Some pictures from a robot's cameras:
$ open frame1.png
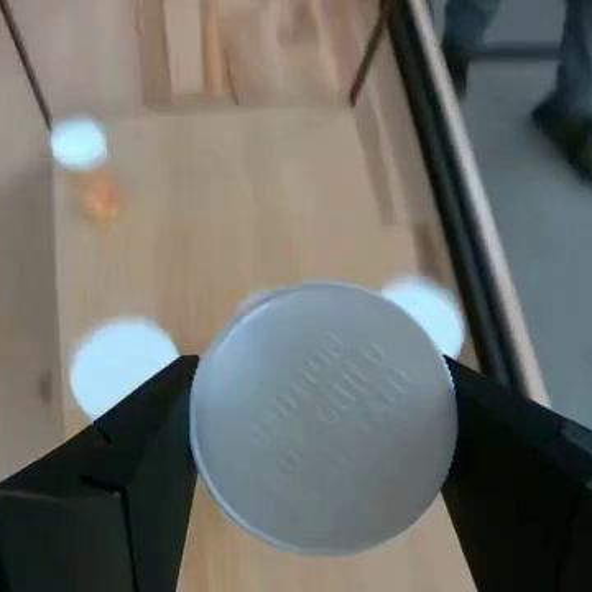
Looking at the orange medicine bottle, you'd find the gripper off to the right in this shot.
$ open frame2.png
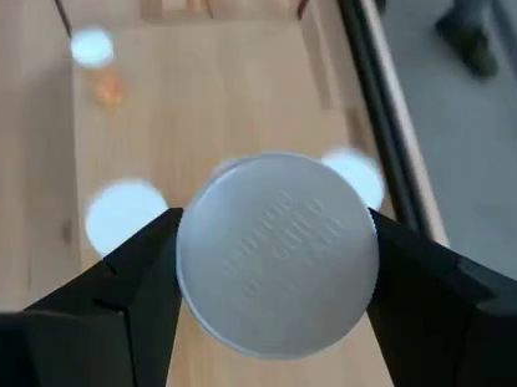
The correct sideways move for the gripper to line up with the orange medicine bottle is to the left.
